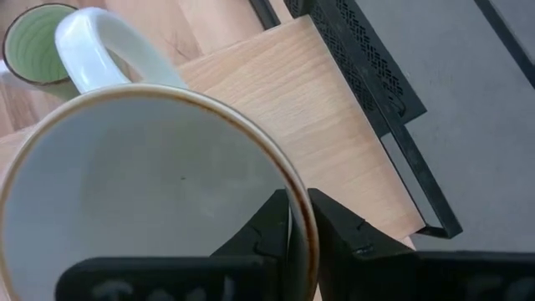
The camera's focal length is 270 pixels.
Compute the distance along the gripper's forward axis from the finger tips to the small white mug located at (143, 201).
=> 0.7 cm
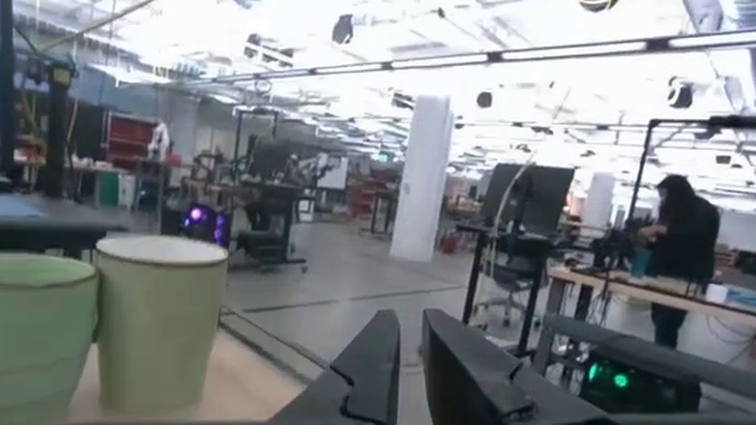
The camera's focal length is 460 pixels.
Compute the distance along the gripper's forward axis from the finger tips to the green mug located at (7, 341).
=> 12.4 cm
